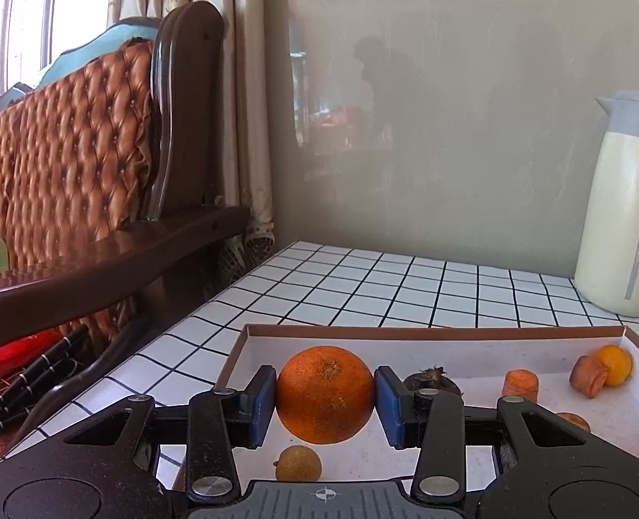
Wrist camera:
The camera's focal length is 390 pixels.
depth margin the point at (249, 208) over the small brownish-yellow fruit at (298, 463) (inches) = 17.3
the small brownish-yellow fruit at (298, 463) to the point at (136, 277) dist (inches) = 11.4
the point at (16, 382) z-depth (inches) = 14.9
the point at (359, 370) depth from viewpoint (inches) = 5.3
deeper of the point at (54, 93) and the point at (136, 277) = point at (54, 93)
